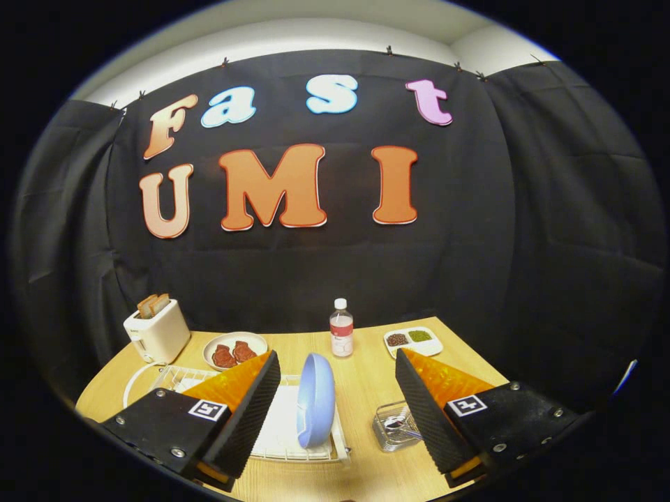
(1) How far into the scene is point (400, 168), counting from the camera? Reply in plain English.
Solution: Approximately 0.657 metres.
(2) Is the separation between point (203, 199) and the camera under 0.3 metres?
Solution: No
(3) Give the depth of point (461, 194) relative to the camera. Reply in plain English.
Solution: Depth: 0.681 metres.
